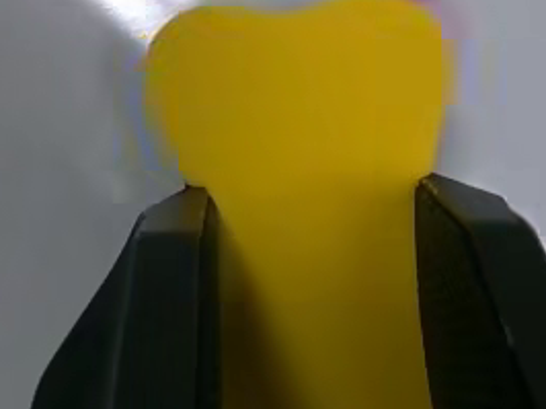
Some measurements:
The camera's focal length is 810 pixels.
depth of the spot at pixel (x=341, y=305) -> 9.6cm
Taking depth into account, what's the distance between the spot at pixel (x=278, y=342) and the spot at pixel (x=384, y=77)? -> 3.4cm
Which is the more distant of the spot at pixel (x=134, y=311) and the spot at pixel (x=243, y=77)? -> the spot at pixel (x=243, y=77)
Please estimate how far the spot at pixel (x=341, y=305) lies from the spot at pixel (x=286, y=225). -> 1.1cm
